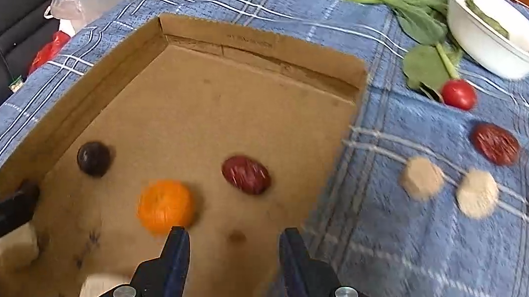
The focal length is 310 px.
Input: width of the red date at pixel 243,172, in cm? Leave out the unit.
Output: 2.0
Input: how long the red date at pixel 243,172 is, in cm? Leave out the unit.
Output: 3.1
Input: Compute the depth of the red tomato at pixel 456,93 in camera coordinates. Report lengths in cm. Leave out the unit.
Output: 19.1
